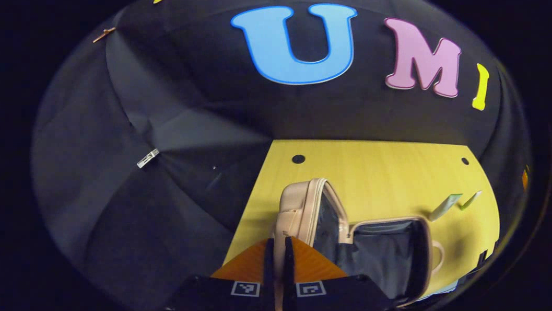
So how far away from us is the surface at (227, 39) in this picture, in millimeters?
Around 338mm.
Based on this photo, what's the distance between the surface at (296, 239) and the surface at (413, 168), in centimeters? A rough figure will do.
Around 61cm.
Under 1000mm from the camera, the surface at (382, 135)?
Yes.
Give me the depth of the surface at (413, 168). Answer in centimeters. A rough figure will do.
Around 47cm.
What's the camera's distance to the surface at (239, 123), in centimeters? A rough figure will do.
Around 65cm.
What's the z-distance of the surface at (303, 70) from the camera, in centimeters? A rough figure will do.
Around 42cm.
